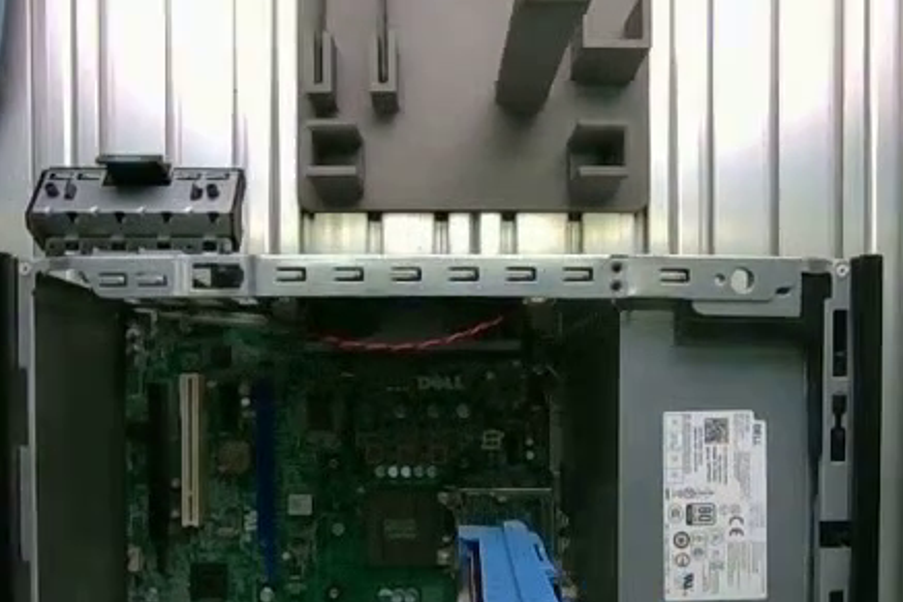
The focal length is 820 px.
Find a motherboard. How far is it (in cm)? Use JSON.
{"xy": [310, 468], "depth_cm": 46.9}
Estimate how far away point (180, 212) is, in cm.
34.8
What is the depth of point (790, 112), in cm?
48.5
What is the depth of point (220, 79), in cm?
47.8
